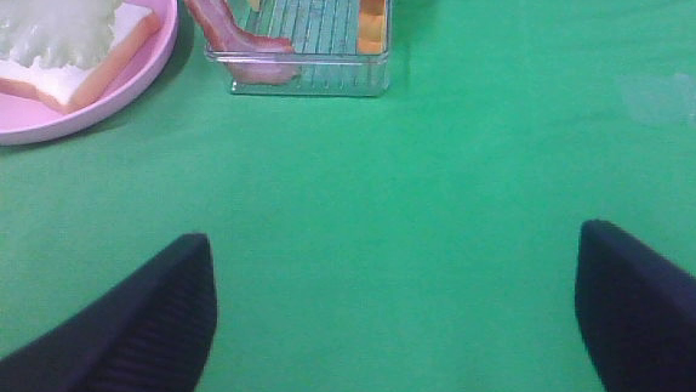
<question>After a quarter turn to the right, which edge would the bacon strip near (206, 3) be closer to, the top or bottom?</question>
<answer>top</answer>
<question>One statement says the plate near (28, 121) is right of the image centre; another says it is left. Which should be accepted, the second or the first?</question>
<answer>the second</answer>
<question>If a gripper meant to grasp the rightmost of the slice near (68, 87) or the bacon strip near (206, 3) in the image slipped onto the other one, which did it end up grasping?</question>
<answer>the slice</answer>
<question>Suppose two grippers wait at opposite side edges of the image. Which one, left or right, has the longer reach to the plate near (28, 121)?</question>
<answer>right</answer>
